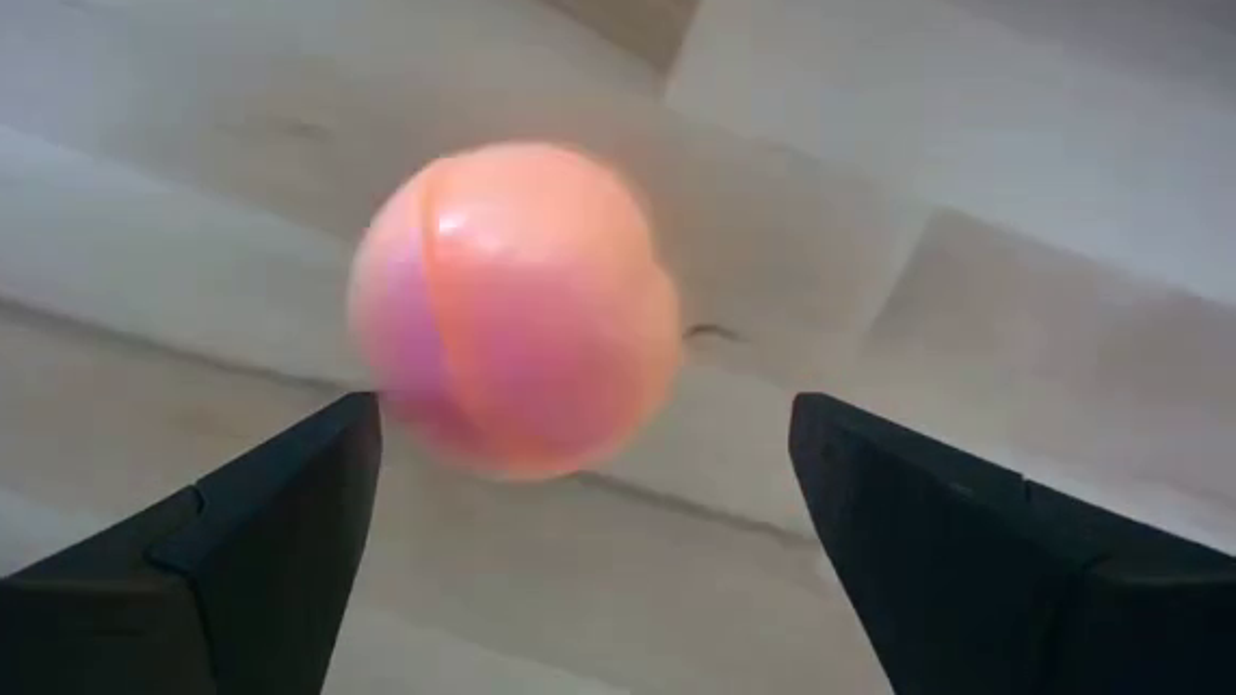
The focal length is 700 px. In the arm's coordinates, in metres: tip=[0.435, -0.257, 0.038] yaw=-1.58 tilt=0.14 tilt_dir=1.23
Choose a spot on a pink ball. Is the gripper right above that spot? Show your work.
Pink ball: at (516, 330)
Spot straight below the gripper: (615, 364)
Offset right in the image ~ -0.018 m
Offset up in the image ~ 0.008 m
Image right, in the arm's axes = (cos(yaw), sin(yaw)) = (cos(-1.58), sin(-1.58)) = (-0.009, -1.000)
Image up, in the arm's axes = (-sin(yaw), cos(yaw)) = (1.000, -0.009)
Move = offset right * image right + offset up * image up = -0.018 * (-0.009, -1.000) + 0.008 * (1.000, -0.009) = (0.008, 0.018) m
New position = tip + move = (0.435, -0.257) + (0.008, 0.018) = (0.443, -0.239) m
Length of the move = sqrt(0.008**2 + 0.018**2) = 0.01970 m
Lined up (within 0.02 m)? 0.01970 < 0.02, so yes
